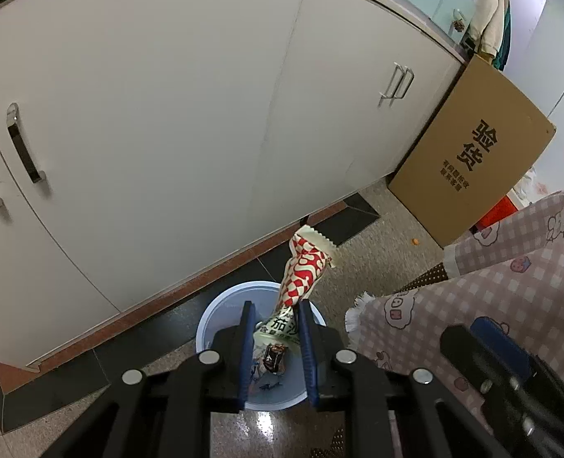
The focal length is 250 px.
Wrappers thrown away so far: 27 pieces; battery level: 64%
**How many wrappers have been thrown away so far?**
27 pieces

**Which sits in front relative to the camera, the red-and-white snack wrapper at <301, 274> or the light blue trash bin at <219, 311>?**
red-and-white snack wrapper

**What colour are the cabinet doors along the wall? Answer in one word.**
White

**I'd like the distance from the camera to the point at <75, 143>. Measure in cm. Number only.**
19.8

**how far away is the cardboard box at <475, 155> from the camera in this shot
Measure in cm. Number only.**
78.8

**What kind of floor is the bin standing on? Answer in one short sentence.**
It stands on a speckled, stone-like floor with a dark border by the cabinets.

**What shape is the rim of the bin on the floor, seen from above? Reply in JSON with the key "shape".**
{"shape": "round"}

